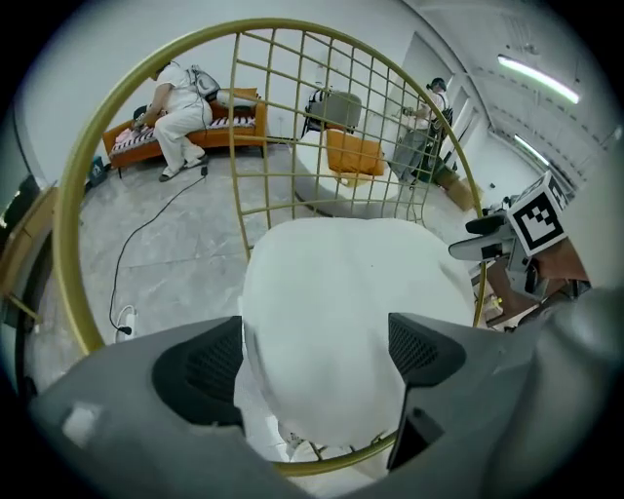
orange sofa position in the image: x=250, y=133
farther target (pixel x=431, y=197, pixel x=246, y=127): pixel x=431, y=197
